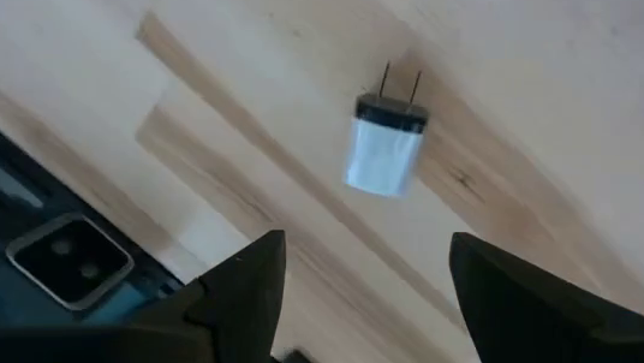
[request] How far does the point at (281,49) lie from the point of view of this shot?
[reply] ~17.3 cm
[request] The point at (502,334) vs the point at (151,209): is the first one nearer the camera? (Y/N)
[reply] Y
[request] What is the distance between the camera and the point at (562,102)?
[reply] ~15.6 cm
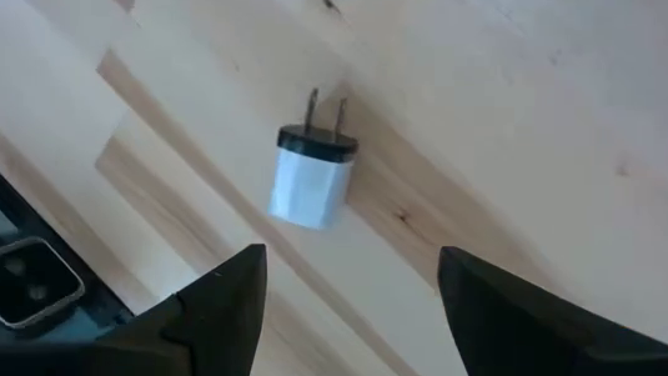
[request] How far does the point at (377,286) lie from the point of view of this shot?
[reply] ~18.4 cm
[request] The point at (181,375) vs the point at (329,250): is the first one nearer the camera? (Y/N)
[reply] Y
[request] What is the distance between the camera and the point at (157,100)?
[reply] ~19.3 cm
